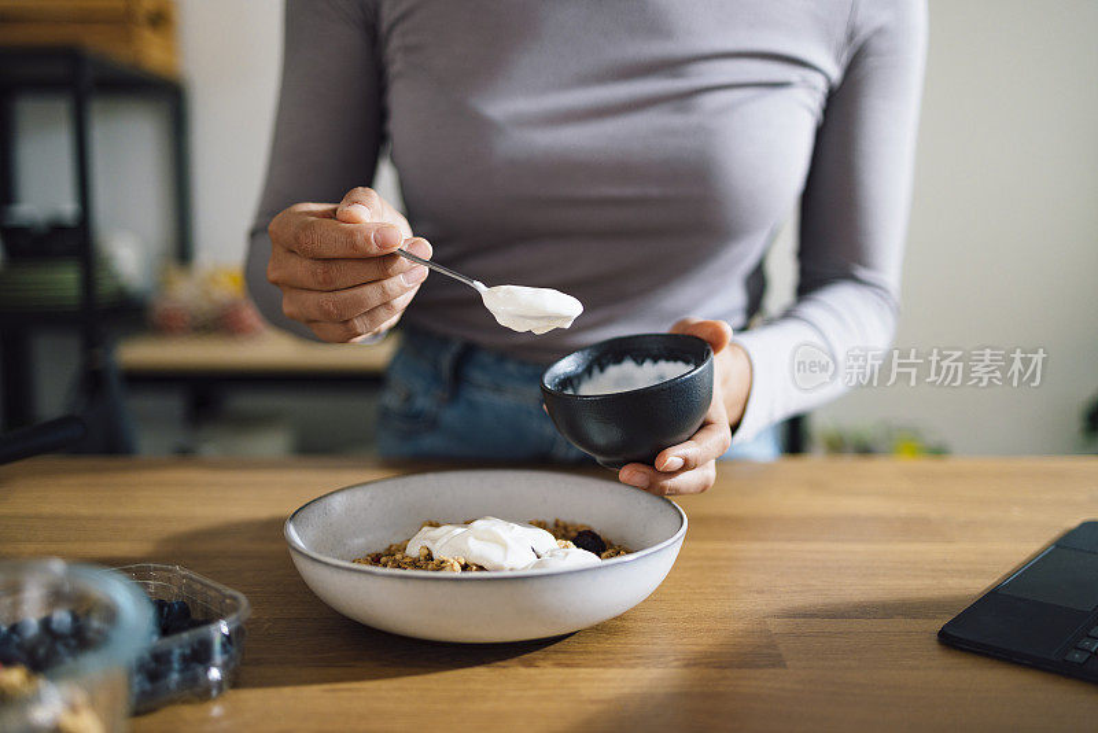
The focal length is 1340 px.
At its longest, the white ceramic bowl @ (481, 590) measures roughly 8.2 inches.
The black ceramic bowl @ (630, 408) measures 3.8 inches across.
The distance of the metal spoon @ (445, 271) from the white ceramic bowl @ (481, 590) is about 8.8 inches.
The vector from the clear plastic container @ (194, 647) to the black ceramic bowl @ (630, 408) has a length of 10.7 inches.
